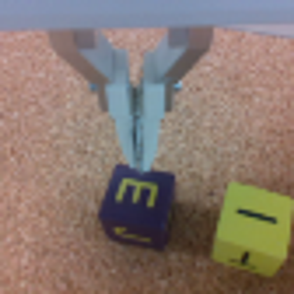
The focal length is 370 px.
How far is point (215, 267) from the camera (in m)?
0.206
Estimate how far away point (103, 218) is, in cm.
19.2
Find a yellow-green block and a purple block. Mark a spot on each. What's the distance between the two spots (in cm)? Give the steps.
Yellow-green block: at (253, 232), depth ≈ 18.0 cm
Purple block: at (134, 208), depth ≈ 19.1 cm
Difference in the image plane ≈ 5.9 cm
Depth difference = 19.1 − 18.0 = 1.1 cm
Distance = √(difference in the image plane² + depth difference²) = √(5.9² + 1.1²) = 6.0 cm
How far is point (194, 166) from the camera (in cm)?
24.3
